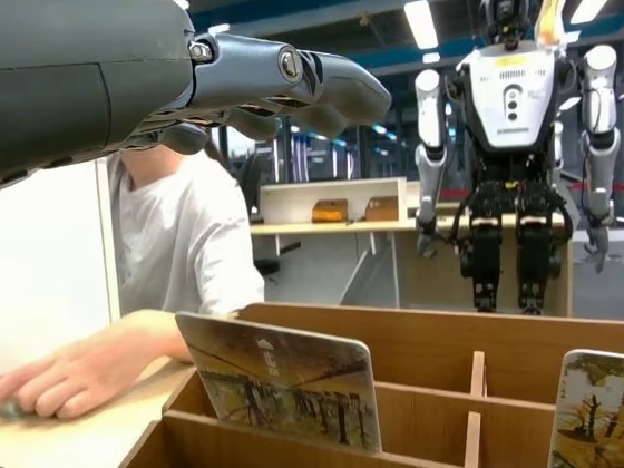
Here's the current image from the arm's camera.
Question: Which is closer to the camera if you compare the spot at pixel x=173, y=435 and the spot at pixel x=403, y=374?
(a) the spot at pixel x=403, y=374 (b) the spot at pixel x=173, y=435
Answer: (b) the spot at pixel x=173, y=435

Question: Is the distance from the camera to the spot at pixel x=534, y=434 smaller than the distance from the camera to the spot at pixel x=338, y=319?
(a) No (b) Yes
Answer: (b) Yes

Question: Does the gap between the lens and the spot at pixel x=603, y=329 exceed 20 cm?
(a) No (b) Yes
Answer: (a) No

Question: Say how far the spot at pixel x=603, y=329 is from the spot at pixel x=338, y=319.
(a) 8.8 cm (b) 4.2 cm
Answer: (a) 8.8 cm

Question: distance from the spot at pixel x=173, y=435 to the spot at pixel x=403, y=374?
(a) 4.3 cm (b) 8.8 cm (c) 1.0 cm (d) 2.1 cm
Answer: (b) 8.8 cm

